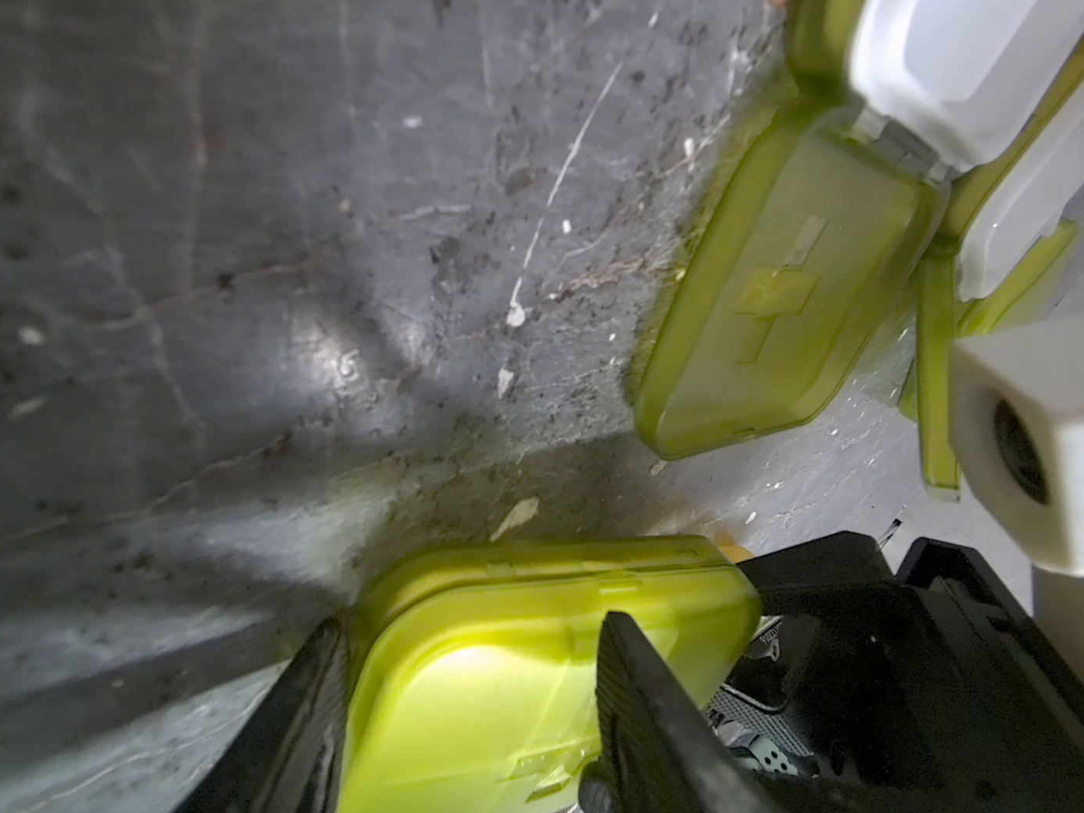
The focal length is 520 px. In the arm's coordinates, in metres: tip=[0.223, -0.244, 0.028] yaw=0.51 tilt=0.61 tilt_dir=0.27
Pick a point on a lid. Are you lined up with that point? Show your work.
Lid: pixel (494, 686)
Where the gripper would land if lowered vertically: (472, 652)
Gap right in the picture ≈ 0.001 m
Gap up in the picture ≈ -0.004 m
Picture right, in the arm's axes = (cos(yaw), sin(yaw)) = (cos(0.51), sin(0.51)) = (0.873, 0.488)
Picture up, in the arm's axes = (-sin(yaw), cos(yaw)) = (-0.488, 0.873)
Move = gap right × picture right + gap up × picture up = 0.001 × (0.873, 0.488) + (-0.004) × (-0.488, 0.873) = (0.003, -0.003) m
New position = tip + move = (0.223, -0.244) + (0.003, -0.003) = (0.226, -0.247) m
Length of the move = √(0.003² + (-0.003)²) = 0.004 m
Lined up (within 0.02 m)? 0.004 < 0.02, so yes
